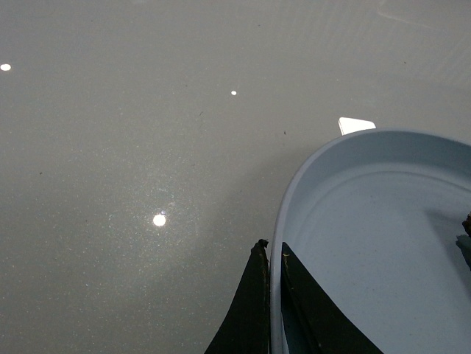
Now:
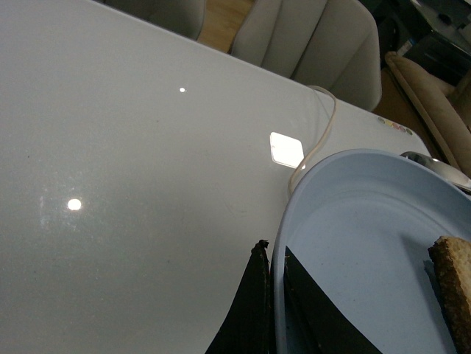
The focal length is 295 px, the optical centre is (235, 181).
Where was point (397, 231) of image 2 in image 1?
moved
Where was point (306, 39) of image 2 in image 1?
out of view
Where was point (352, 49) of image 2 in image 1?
out of view
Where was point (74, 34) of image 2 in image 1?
out of view
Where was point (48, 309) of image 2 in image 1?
out of view
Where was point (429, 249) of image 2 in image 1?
moved
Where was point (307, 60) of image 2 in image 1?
out of view
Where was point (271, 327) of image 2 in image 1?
on the gripper
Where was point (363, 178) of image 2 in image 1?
moved
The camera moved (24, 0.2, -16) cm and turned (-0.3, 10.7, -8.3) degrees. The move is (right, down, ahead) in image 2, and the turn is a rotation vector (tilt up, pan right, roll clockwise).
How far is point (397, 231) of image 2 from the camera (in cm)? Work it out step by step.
In image 1: it moved, so can't triangulate
Depth by eye: about 15.8 cm
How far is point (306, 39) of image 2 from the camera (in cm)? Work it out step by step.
In image 1: out of view, so can't triangulate
Depth by eye: about 82.6 cm
